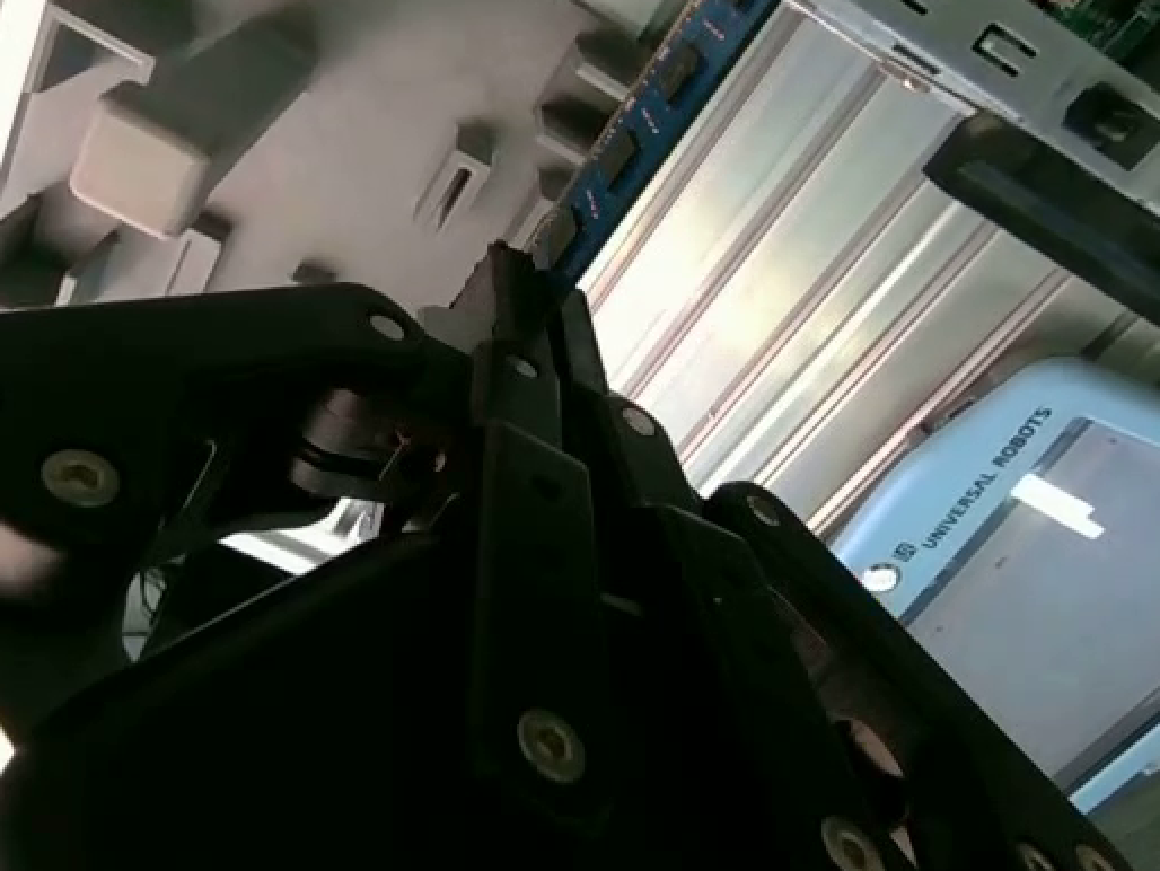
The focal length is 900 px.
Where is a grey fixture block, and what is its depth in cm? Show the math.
Position in the image: (141, 19)
Edges: (44, 38), (195, 25)
Apparent size = √((195 - 44)² + (38 - 25)²) = 152 px
Physical size ≈ 5.4 cm
Depth = focal length × physical size / apparent size = 900 × 5.4 / 152 = 32.0 cm
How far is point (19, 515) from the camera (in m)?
0.070
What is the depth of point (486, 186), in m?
0.350
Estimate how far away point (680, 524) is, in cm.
10.2
